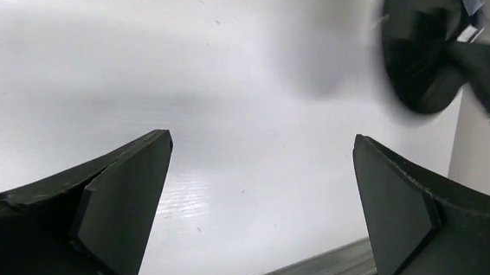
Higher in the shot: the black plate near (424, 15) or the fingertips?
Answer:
The black plate near (424, 15).
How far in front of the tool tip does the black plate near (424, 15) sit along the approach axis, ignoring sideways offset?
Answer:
Around 15.8 cm.
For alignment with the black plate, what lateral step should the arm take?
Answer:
Right 13.3 cm.
